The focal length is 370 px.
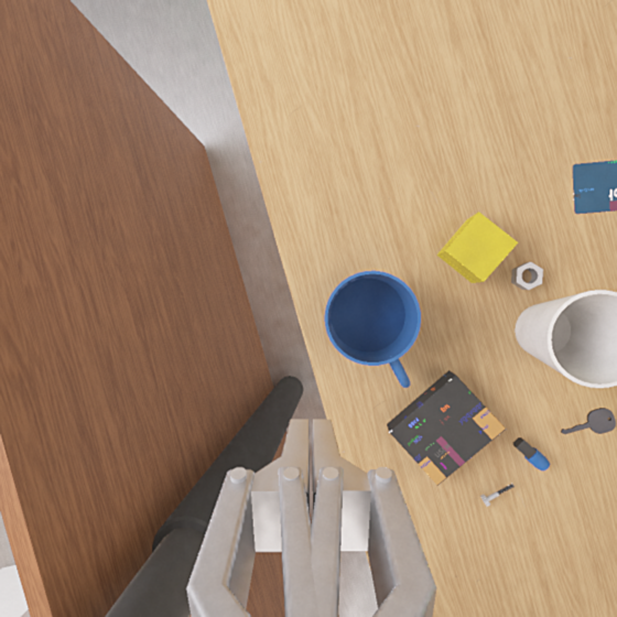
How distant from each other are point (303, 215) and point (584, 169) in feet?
1.008

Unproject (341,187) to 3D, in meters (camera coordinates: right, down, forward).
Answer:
(0.037, -0.139, 0.428)

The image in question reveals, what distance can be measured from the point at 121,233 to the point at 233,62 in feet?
1.017

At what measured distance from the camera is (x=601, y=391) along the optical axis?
40.5 cm

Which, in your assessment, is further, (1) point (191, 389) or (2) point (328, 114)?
(1) point (191, 389)

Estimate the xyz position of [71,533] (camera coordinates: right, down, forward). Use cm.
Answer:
(-22.6, 21.5, 35.5)

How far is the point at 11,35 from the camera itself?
470 millimetres

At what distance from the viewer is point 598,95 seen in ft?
1.305

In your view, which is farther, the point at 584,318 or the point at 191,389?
the point at 191,389

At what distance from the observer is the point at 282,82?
43.1cm

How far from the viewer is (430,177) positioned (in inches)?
16.43

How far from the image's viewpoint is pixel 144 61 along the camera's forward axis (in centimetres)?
126.1

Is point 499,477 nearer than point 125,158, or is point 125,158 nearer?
point 499,477

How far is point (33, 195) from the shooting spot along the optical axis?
0.430 metres

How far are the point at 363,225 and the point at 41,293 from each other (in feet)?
1.181

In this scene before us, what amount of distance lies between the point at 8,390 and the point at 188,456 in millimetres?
323

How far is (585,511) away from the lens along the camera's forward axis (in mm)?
410
